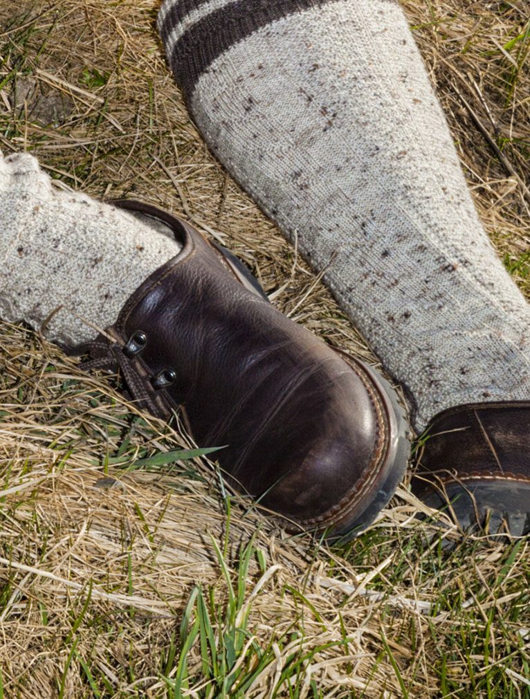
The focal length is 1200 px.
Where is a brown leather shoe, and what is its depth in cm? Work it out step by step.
Pixel: (258, 389)
Endpoints: (118, 204), (384, 503)
Span in pixels = √((384 − 118)² + (503 − 204)²) = 400 px
Real span ≈ 24.0 cm
Depth = focal length × real span / span in pixels = 1200 × 24.0 / 400 = 72.0 cm
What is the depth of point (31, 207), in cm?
74.8
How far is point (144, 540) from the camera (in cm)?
69.3
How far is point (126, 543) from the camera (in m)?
0.69
